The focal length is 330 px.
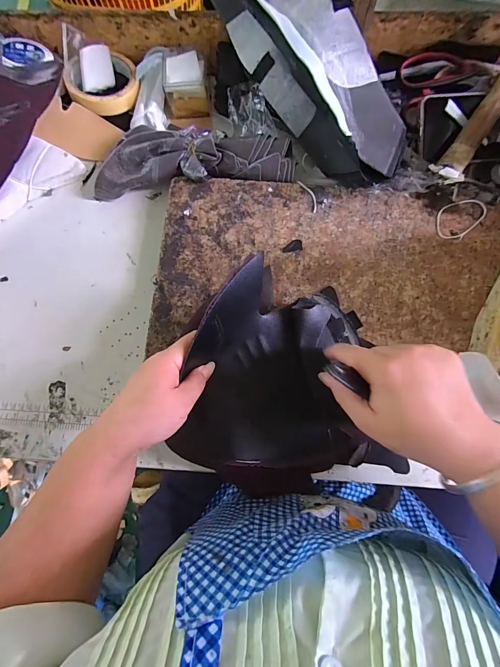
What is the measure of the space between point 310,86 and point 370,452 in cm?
39.5

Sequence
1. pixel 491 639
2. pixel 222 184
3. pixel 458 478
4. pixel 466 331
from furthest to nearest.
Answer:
pixel 222 184 → pixel 466 331 → pixel 458 478 → pixel 491 639

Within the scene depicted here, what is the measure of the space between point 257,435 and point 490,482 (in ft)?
0.621

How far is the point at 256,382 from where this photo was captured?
0.335 meters

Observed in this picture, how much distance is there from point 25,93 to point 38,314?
25.7 cm

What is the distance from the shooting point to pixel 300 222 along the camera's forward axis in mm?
389

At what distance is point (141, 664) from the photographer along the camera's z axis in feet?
0.563

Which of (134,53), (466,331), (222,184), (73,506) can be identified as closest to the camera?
(73,506)

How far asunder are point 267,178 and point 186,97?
0.156m

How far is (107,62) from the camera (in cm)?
43.8

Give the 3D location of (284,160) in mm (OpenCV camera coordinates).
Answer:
(41, -208, 392)

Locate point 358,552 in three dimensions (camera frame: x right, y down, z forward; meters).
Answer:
(0.071, 0.144, 0.213)

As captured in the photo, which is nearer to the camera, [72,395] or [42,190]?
[72,395]

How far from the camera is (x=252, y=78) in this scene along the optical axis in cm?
38.2

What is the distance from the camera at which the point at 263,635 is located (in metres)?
0.175

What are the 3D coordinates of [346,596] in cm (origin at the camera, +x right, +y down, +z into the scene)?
(5.5, 14.9, 18.5)

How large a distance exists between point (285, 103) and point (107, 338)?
35.7cm

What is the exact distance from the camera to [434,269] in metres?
0.375

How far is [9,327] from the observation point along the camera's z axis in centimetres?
40.4

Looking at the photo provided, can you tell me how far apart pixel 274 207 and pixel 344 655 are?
39.0 centimetres

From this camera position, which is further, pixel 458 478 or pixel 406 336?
pixel 406 336

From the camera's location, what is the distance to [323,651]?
0.165m

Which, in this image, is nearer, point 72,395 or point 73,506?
point 73,506
